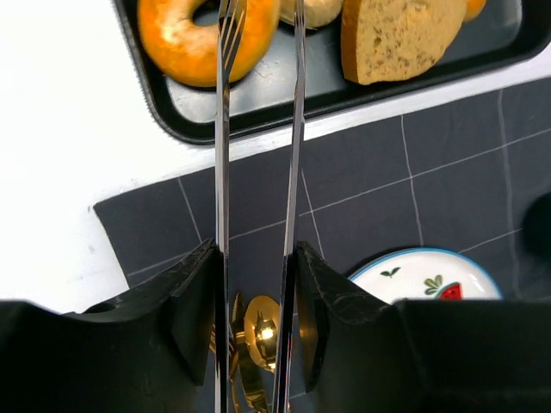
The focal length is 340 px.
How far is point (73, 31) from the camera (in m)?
0.240
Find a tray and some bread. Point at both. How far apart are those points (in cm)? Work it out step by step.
Tray: pixel (510, 33), depth ≈ 29.5 cm
Bread: pixel (393, 39), depth ≈ 24.4 cm
Offset across the image ≈ 12.6 cm
Depth offset = 29.5 - 24.4 = 5.1 cm
Total distance = √(offset across the image² + depth offset²) = √(12.6² + 5.1²) = 13.6 cm
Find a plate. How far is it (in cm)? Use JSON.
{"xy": [416, 273], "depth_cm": 31.8}
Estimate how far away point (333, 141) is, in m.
0.286
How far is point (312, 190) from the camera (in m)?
0.292
